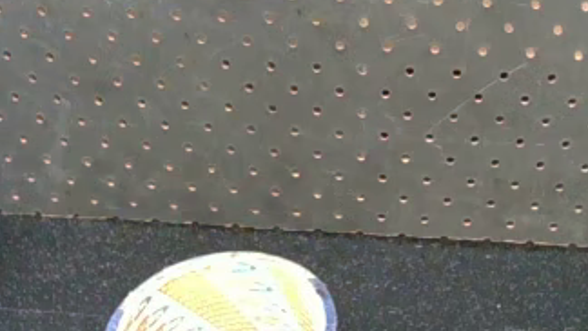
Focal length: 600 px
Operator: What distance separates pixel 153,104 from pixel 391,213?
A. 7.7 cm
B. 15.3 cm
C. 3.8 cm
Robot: B. 15.3 cm
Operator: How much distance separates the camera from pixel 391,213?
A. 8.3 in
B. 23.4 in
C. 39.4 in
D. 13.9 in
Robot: D. 13.9 in
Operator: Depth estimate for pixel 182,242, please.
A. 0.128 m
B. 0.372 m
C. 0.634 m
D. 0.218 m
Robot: B. 0.372 m
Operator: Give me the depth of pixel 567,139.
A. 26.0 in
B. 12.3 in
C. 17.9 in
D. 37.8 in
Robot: B. 12.3 in
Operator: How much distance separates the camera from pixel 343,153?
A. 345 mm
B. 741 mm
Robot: A. 345 mm
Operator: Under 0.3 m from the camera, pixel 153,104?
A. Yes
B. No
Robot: B. No
